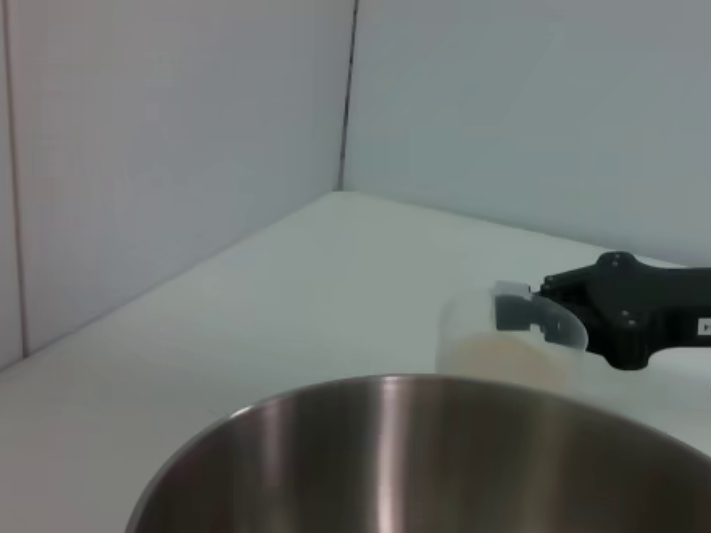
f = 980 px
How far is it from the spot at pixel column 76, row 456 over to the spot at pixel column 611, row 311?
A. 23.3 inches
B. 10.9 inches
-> B. 10.9 inches
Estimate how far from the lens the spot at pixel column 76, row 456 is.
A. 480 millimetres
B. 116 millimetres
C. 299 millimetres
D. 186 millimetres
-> A. 480 millimetres
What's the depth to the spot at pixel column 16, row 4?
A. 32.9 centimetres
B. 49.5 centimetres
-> B. 49.5 centimetres
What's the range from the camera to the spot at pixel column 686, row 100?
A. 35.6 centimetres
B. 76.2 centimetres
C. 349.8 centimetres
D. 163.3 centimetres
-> B. 76.2 centimetres
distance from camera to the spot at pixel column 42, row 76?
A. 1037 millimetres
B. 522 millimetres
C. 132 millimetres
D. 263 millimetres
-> B. 522 millimetres
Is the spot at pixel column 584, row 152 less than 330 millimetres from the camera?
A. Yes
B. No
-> B. No
